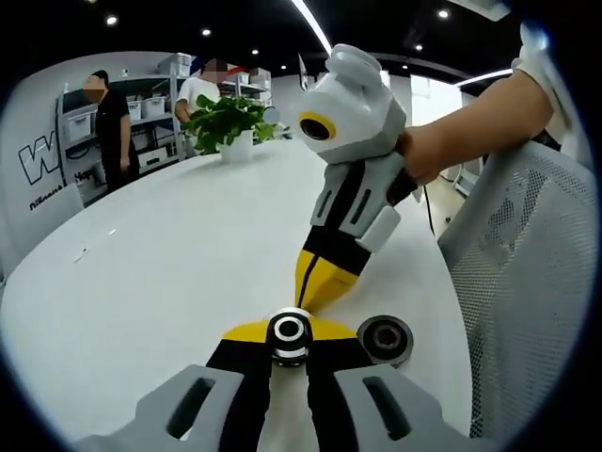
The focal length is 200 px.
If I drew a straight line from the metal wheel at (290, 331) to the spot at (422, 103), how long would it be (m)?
Around 6.138 meters, point to point.
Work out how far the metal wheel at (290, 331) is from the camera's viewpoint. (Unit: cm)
Depth: 12.1 centimeters.
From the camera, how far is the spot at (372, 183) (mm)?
That's 126 millimeters.
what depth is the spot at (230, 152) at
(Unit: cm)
70.6 centimeters or so.
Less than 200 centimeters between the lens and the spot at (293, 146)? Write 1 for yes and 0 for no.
1
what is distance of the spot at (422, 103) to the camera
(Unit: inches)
Around 149.5 inches.
